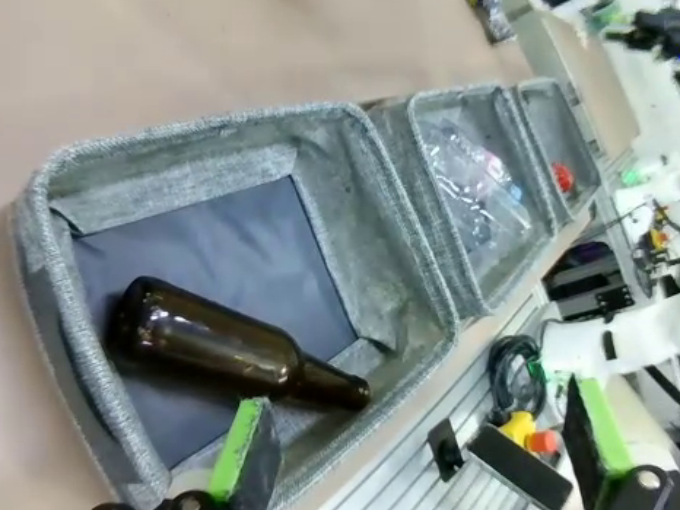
I'd like to know the distance between point (510,165) and point (264,458). Give it in cm. Roughly is fine. Leave out the unit.
64
closer to camera: point (556,64) or point (307,315)?
point (307,315)
When you look at this photo, can you tell me which of the two, point (380,177) or point (264,458), is positioned farther away from the camera that took it?
point (380,177)
How much further from the lens than point (315,159) is point (510,165)? Give it in cm. Roughly is fine. Leave out the unit.
22
camera to point (663,92) distance pls
Give it in cm. Roughly is fine. Leave out the unit.
244
Point (315,159) to point (307,315), how far? Give it in cm. Roughly is fine. Leave out the unit.
14
Point (556,64) and point (380,177): distance? Give it in cm. Roughly is fine. Leave out the unit.
161
